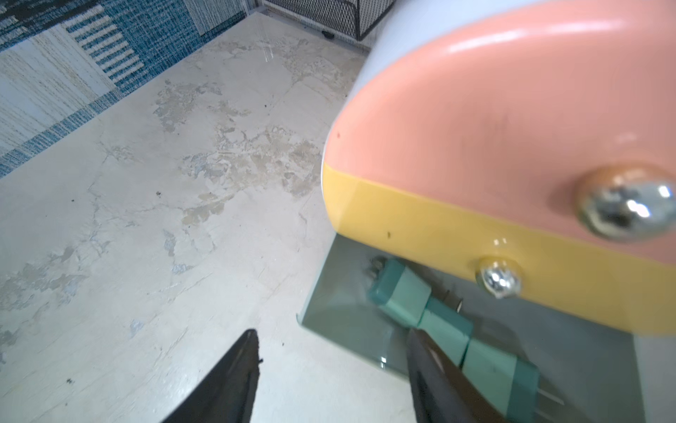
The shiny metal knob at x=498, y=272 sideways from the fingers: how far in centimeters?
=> Close to 9.1 centimeters to the right.
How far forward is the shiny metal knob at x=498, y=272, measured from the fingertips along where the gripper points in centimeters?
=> About 4.2 centimeters.
